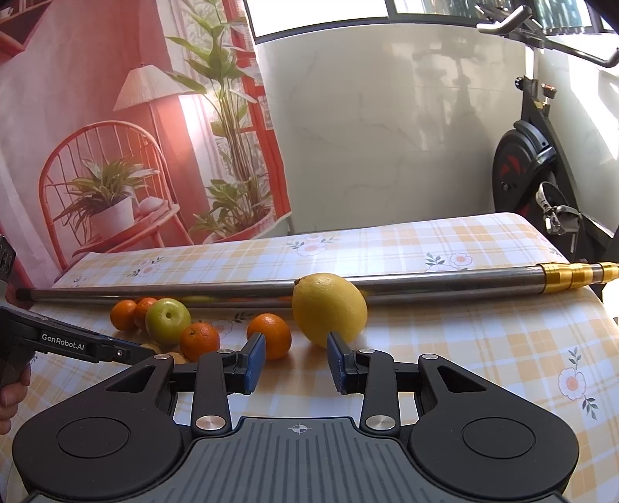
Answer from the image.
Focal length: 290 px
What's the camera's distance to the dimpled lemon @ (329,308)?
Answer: 20.6 cm.
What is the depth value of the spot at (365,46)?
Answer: 92.5 cm.
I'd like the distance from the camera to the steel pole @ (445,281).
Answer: 23.1 cm.
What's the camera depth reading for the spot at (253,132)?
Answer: 100.4 cm.
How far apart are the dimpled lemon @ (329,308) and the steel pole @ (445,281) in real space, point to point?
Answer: 11.2 cm.
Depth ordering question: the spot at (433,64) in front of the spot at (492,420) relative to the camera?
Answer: No.
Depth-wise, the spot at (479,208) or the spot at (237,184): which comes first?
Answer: The spot at (237,184).
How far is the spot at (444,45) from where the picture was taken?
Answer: 83.6 cm.
